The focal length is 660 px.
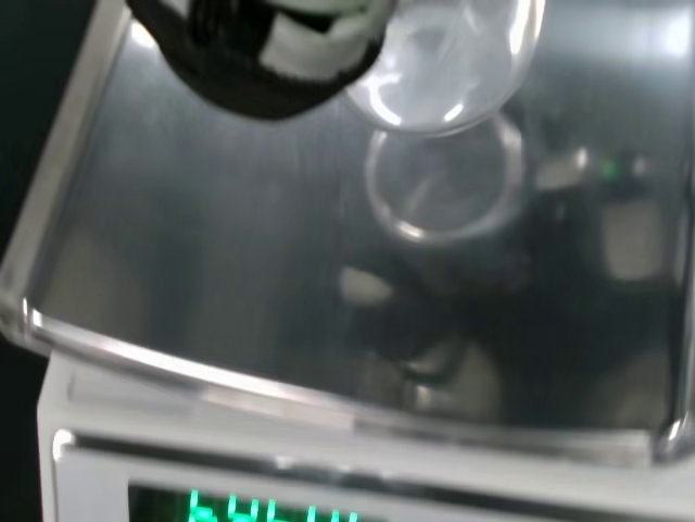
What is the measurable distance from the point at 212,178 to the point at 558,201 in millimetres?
100

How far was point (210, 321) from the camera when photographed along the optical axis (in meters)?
0.18

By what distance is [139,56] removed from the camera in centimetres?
21.3

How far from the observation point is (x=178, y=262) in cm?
19.2

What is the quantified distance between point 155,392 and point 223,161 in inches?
2.79

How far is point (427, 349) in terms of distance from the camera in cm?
17.3

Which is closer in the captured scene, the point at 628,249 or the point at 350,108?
the point at 628,249

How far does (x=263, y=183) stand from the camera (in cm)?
19.7

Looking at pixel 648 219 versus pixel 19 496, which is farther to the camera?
pixel 19 496

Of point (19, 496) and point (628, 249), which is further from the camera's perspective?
point (19, 496)

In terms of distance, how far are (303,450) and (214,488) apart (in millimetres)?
30

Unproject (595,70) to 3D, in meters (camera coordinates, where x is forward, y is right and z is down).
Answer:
(0.189, 0.069, -0.054)

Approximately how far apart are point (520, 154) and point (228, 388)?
0.10 metres

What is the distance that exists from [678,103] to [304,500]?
0.15 metres

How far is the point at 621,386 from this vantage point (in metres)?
0.16

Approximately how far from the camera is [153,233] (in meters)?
0.20

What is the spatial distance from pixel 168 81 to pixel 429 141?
85mm

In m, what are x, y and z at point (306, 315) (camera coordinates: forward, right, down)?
(0.181, -0.012, 0.015)

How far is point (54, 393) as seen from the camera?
20.0 cm

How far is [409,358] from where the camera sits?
0.17 meters

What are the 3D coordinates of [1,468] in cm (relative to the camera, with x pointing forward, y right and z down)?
(21.8, -11.4, 6.7)
